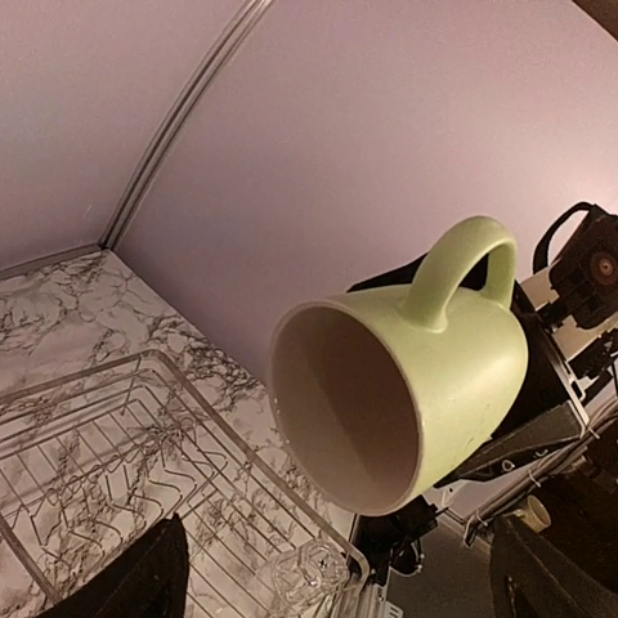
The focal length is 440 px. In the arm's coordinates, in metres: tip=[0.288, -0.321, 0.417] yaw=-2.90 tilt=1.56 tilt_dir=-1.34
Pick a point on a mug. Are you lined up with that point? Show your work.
Mug: at (344, 386)
Spot straight below the gripper: below the image
Offset right in the image ~ 0.010 m
Offset up in the image ~ 0.087 m
Image right, in the arm's axes = (cos(yaw), sin(yaw)) = (cos(-2.90), sin(-2.90)) = (-0.971, -0.239)
Image up, in the arm's axes = (-sin(yaw), cos(yaw)) = (0.239, -0.971)
Move = offset right * image right + offset up * image up = 0.010 * (-0.971, -0.239) + 0.087 * (0.239, -0.971) = (0.011, -0.087) m
New position = tip + move = (0.288, -0.321) + (0.011, -0.087) = (0.299, -0.408) m
Distance to move = sqrt(0.011**2 + (-0.087)**2) = 0.088 m
Lined up (within 0.02 m)? 0.088 >= 0.02, so no
